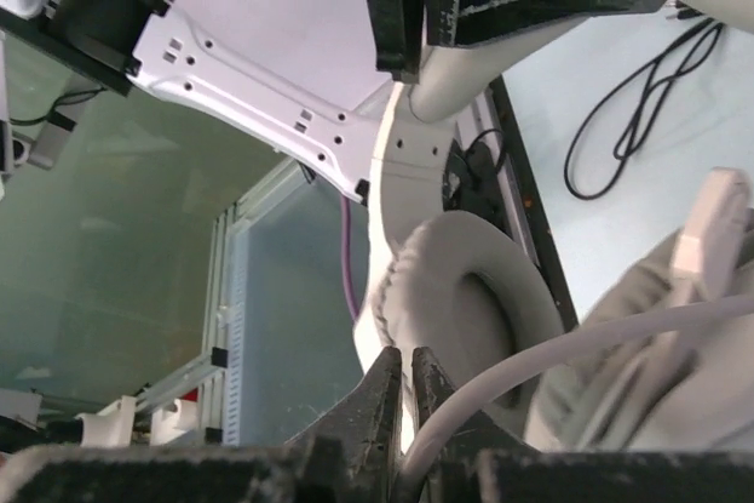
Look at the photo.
[INFO] fingertip-to-grey ear cushion at (435, 315) lateral offset (mm): 11 right
[INFO] distance from camera to the grey ear cushion at (435, 315) (mm): 200
